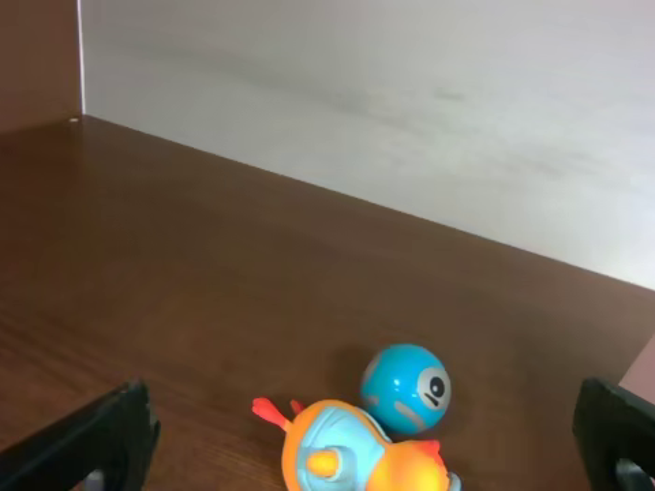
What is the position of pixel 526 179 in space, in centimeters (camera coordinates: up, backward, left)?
(8.7, -55.7, -26.0)

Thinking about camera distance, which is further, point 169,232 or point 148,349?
point 169,232

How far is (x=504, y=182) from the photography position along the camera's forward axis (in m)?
0.567

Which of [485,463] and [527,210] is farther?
[527,210]

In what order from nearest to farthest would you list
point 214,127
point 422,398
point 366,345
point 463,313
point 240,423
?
1. point 422,398
2. point 240,423
3. point 366,345
4. point 463,313
5. point 214,127

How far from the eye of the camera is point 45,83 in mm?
643

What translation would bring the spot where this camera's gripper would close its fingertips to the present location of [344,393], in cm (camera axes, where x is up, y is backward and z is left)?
(-7.5, -23.0, -0.5)

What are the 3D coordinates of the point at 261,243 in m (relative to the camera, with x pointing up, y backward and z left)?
(0.002, -0.485, 0.070)

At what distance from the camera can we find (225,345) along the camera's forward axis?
0.346 meters

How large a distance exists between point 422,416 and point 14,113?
0.641 meters

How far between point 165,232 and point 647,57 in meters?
0.558

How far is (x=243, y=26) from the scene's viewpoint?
585mm

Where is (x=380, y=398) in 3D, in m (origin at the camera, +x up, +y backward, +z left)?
(-0.096, -0.275, -0.033)

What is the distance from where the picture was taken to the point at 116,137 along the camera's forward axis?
66.0 centimetres

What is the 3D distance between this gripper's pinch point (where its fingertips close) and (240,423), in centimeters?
21.9

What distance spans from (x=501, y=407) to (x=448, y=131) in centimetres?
35.6

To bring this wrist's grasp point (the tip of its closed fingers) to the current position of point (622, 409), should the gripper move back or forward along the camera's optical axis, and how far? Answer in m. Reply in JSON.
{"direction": "back", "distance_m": 0.021}

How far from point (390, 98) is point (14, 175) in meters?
0.439

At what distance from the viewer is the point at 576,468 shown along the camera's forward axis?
0.297 m

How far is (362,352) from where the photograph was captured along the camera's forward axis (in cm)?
36.5

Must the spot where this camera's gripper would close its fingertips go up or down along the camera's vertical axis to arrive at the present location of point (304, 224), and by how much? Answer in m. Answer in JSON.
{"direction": "up", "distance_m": 0.059}

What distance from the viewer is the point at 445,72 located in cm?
53.4

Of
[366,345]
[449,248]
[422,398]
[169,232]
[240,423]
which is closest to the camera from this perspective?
[422,398]

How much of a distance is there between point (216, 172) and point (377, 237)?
0.801 feet

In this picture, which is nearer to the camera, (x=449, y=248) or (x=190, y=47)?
(x=449, y=248)

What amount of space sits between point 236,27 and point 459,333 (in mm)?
475

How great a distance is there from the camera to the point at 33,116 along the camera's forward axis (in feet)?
2.096
